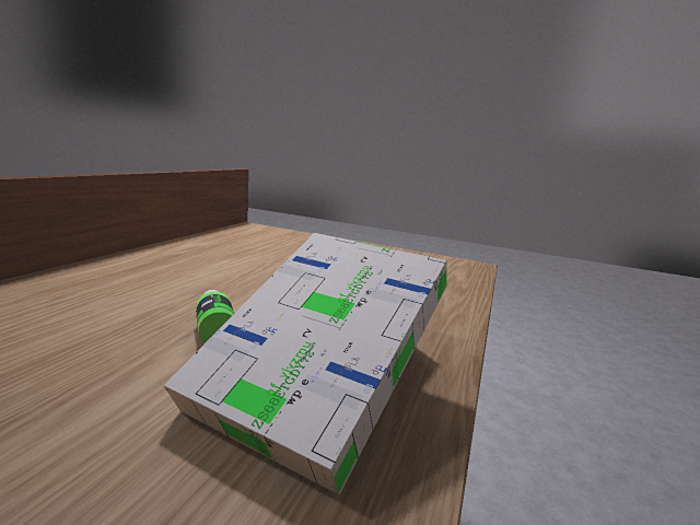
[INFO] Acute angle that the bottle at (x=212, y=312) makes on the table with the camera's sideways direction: 68 degrees
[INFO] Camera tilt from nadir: 74 degrees
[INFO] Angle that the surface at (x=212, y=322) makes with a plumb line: 0 degrees
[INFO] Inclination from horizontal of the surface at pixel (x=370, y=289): 25 degrees
